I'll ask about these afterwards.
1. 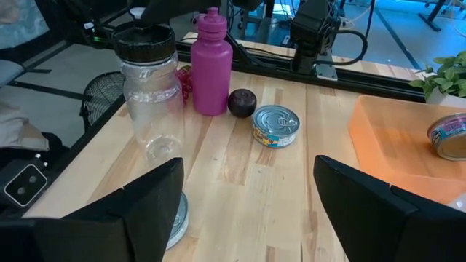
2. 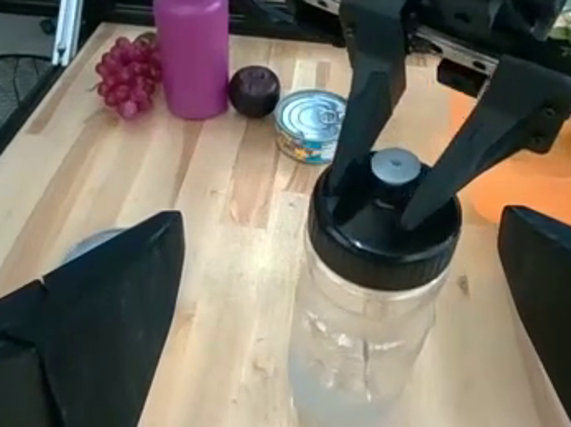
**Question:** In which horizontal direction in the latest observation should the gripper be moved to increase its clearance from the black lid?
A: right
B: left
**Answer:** B: left

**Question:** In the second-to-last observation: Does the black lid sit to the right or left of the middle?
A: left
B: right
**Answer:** A: left

